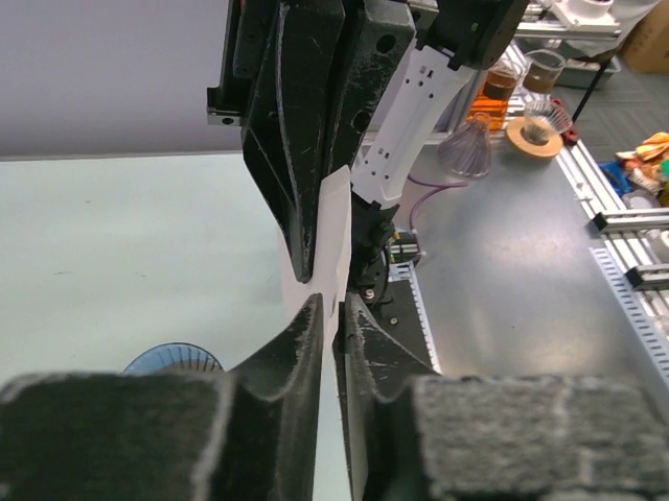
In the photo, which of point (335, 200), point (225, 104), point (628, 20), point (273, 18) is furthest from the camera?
point (628, 20)

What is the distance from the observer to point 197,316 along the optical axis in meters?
0.593

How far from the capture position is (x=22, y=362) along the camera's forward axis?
1.759 feet

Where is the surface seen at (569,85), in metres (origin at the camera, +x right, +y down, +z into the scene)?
(1.341, -0.979, 2.347)

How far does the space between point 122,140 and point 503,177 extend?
2.489 ft

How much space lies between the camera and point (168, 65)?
691 mm

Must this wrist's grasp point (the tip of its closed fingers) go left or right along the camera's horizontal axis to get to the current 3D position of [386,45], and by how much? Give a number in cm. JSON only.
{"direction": "right", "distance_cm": 2.0}

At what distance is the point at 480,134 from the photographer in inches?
30.93

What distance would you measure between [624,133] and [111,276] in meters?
2.593

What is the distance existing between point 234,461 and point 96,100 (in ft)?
2.830

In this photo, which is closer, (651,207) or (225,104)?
(225,104)

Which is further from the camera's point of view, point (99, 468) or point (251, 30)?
point (251, 30)

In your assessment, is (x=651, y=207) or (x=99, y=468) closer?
(x=99, y=468)

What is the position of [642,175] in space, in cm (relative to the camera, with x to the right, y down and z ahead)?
(134.4, -34.4, 178.5)

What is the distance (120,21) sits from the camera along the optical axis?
2.051 feet

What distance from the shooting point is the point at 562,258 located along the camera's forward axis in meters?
0.715

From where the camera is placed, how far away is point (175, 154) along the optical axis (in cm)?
77.2

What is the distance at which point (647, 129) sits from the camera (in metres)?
2.251

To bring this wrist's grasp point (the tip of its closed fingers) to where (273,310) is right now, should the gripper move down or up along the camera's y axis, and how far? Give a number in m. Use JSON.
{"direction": "down", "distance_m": 0.067}

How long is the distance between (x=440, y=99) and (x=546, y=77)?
55.1cm

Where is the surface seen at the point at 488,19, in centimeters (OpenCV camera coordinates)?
(14.8, -23.0, 39.7)

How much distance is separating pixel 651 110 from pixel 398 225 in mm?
2519

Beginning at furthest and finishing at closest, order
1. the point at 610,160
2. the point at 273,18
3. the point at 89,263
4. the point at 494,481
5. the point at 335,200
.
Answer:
the point at 610,160
the point at 89,263
the point at 335,200
the point at 273,18
the point at 494,481

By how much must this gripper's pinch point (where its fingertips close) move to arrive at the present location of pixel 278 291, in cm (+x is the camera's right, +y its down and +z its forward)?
(-9.0, 4.1, 47.9)

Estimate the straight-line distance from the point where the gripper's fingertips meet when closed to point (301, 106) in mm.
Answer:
79

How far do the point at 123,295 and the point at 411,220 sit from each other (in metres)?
0.480

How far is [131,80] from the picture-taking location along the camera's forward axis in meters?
0.704
